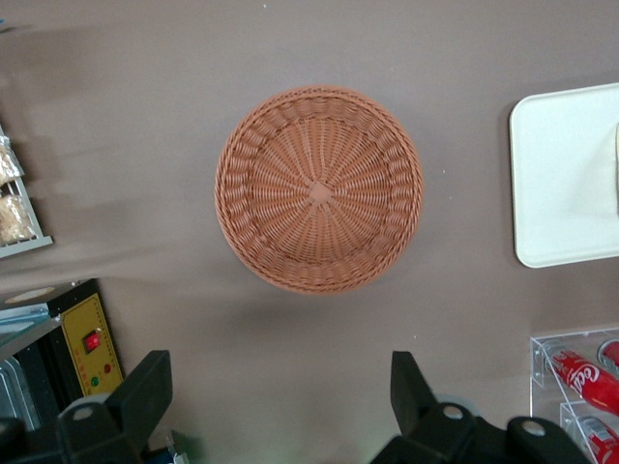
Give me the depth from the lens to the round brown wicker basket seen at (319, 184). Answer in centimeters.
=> 56.7 centimeters
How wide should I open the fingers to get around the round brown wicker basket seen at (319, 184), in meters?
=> 0.289 meters
